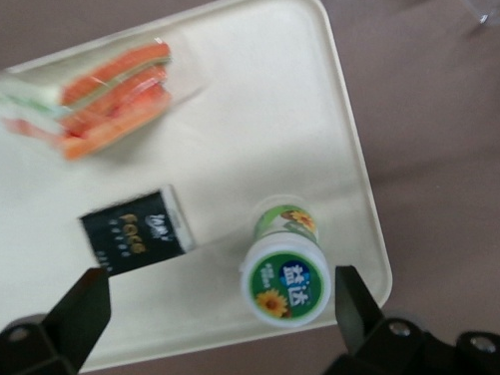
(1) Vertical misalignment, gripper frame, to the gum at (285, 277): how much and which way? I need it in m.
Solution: It's 0.039 meters down.
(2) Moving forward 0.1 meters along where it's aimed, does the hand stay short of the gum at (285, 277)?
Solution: no
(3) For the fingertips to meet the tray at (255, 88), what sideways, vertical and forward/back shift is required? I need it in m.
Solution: You'd move 0.014 meters to the right, 0.073 meters up and 0.155 meters forward.
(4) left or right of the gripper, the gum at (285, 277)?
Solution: That's right.
